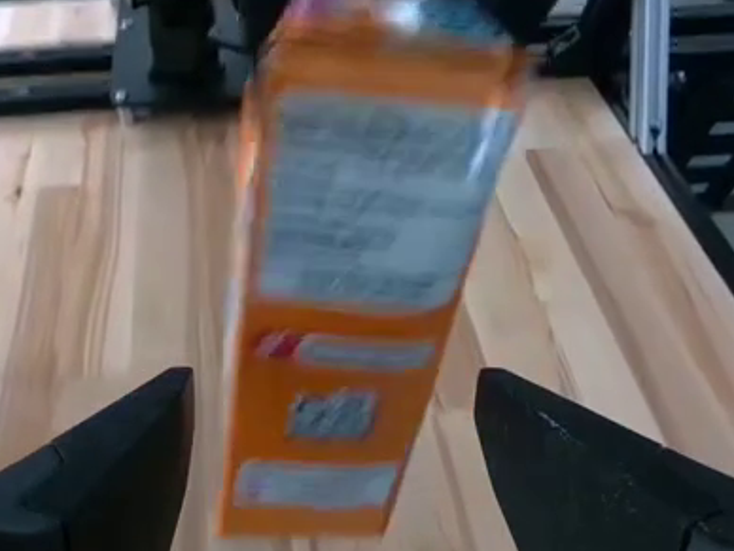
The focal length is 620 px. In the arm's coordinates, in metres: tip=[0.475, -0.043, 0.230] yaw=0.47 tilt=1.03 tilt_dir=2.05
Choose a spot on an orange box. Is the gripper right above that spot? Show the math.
Orange box: at (386, 88)
Where the gripper would land: (336, 481)
Gap right in the picture ~ 0.006 m
Gap up in the picture ~ 0.024 m
Picture right, in the arm's axes = (cos(yaw), sin(yaw)) = (cos(0.47), sin(0.47)) = (0.892, 0.453)
Picture up, in the arm's axes = (-sin(yaw), cos(yaw)) = (-0.453, 0.892)
Move = gap right * picture right + gap up * picture up = 0.006 * (0.892, 0.453) + 0.024 * (-0.453, 0.892) = (-0.006, 0.024) m
Target = tip + move = (0.475, -0.043) + (-0.006, 0.024) = (0.469, -0.019) m
Length of the move = sqrt((-0.006)**2 + 0.024**2) = 0.025 m
Lined up (within 0.02 m)? 0.025 >= 0.02, so no
